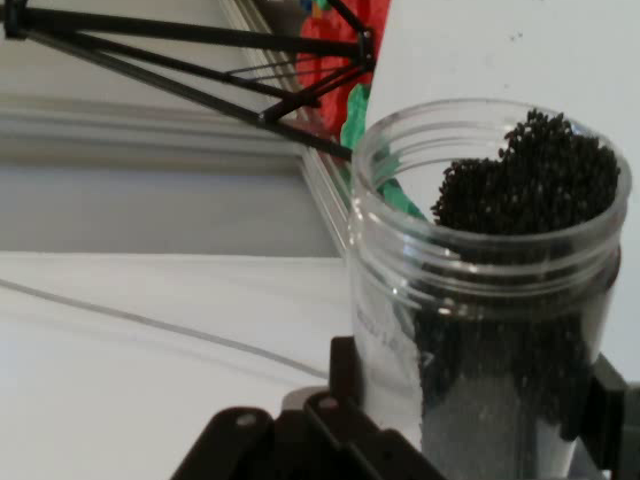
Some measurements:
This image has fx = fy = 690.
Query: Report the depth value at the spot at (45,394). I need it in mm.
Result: 684 millimeters
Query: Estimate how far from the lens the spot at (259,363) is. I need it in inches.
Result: 30.4 inches
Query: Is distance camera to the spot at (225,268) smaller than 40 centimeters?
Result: no
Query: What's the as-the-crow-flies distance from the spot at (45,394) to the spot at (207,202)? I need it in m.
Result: 0.420 meters
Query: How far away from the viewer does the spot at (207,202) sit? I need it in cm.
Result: 103.6 centimeters
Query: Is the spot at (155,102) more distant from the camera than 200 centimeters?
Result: no
